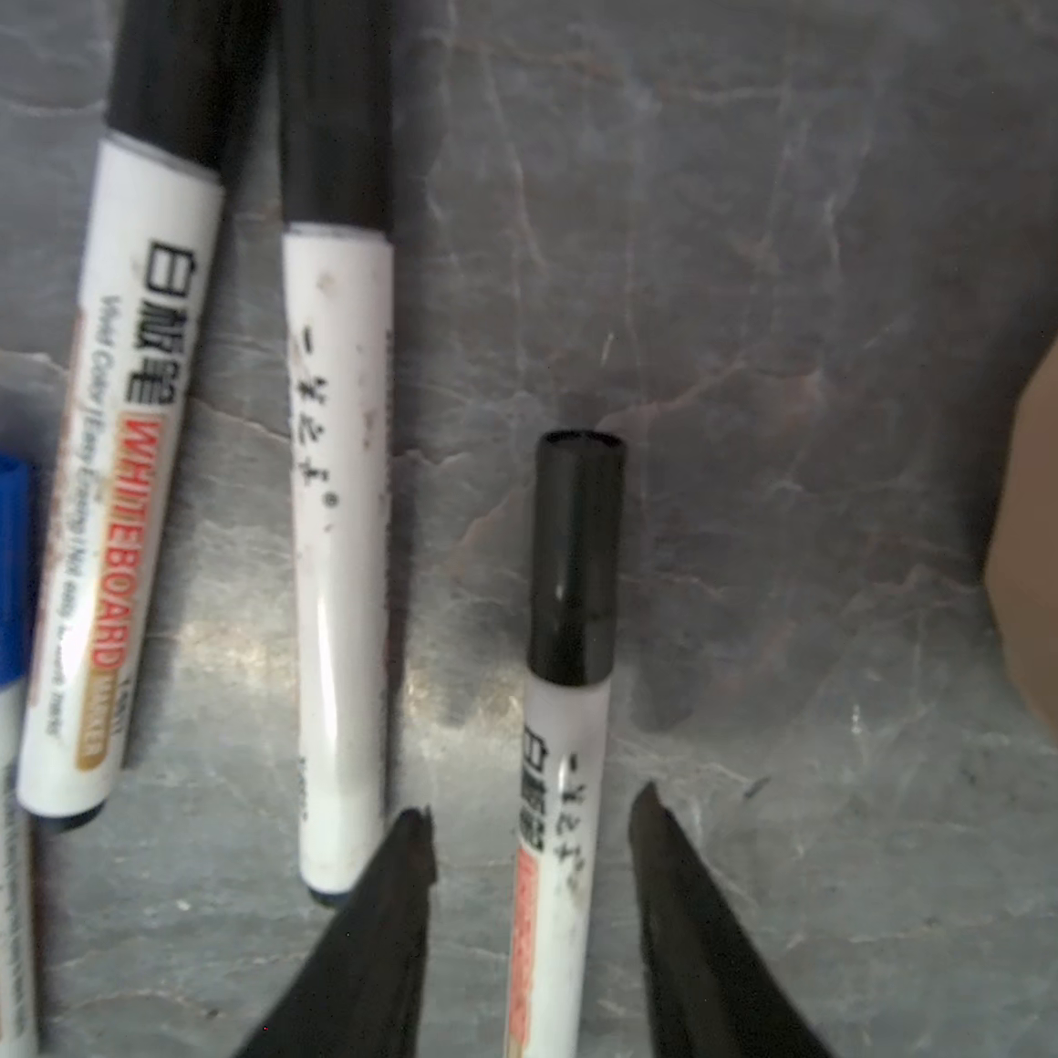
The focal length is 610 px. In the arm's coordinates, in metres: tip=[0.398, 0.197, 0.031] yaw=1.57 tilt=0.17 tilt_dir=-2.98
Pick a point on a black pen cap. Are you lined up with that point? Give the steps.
Black pen cap: pixel (186, 47)
Spot straight below the gripper: (527, 829)
Offset right in the image ≈ -0.040 m
Offset up in the image ≈ 0.101 m
Image right, in the arm's axes = (cos(yaw), sin(yaw)) = (cos(1.57), sin(1.57)) = (0.001, 1.000)
Image up, in the arm's axes = (-sin(yaw), cos(yaw)) = (-1.000, 0.001)
Move = offset right × image right + offset up × image up = -0.040 × (0.001, 1.000) + 0.101 × (-1.000, 0.001) = (-0.101, -0.040) m
Target = tip + move = (0.398, 0.197) + (-0.101, -0.040) = (0.297, 0.157) m
Distance to move = √((-0.101)² + (-0.040)²) = 0.109 m
Lined up (within 0.02 m)? 0.109 ≥ 0.02, so no
